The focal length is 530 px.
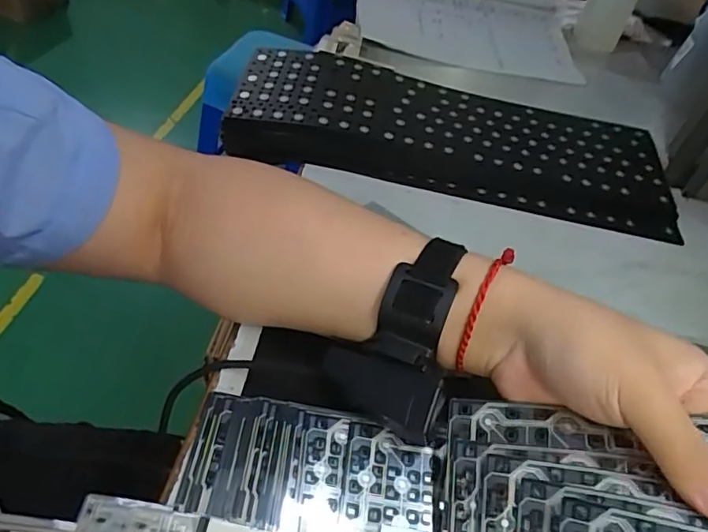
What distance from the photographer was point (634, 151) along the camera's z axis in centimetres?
54.7

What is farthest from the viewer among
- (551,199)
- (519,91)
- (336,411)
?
(519,91)

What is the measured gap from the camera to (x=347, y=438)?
283mm

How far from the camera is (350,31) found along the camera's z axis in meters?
0.598

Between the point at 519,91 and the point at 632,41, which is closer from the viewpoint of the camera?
the point at 519,91

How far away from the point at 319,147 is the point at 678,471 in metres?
0.355

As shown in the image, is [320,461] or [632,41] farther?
[632,41]

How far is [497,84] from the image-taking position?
65.6 centimetres

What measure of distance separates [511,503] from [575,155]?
393 millimetres

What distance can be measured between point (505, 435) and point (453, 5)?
67.1 cm

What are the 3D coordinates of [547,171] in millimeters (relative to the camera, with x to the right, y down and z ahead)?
(187, -91, 509)

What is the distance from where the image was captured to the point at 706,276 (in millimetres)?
479

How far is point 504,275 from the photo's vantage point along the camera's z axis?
0.282 meters

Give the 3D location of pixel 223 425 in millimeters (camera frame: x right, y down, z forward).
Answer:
(-72, 89, 292)

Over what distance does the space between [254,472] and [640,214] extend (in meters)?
0.426

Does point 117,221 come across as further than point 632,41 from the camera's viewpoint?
No

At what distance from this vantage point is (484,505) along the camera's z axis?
0.248 metres

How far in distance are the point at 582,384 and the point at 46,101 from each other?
295 millimetres

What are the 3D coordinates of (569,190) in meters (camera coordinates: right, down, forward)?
(0.204, -0.071, 0.499)

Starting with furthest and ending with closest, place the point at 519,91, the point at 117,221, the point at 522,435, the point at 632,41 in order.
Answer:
1. the point at 632,41
2. the point at 519,91
3. the point at 117,221
4. the point at 522,435

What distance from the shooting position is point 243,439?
0.929 feet

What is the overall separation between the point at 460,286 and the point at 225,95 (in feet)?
3.389

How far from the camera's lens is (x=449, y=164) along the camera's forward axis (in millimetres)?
485
